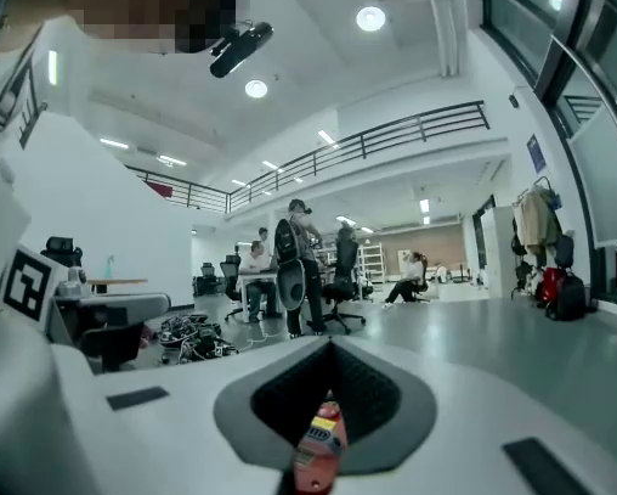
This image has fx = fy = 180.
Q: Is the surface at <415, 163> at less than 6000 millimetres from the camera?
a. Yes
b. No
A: a. Yes
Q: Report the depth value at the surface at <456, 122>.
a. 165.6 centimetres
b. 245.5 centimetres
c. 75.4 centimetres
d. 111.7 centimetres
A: b. 245.5 centimetres
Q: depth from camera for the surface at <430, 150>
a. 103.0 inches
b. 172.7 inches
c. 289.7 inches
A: a. 103.0 inches
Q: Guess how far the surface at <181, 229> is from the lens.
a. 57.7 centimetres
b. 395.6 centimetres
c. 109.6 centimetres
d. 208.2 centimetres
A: b. 395.6 centimetres
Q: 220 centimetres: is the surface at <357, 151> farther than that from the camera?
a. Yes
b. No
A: a. Yes
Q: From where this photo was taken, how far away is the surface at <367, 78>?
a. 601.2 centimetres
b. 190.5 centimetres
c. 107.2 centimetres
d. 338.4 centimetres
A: d. 338.4 centimetres
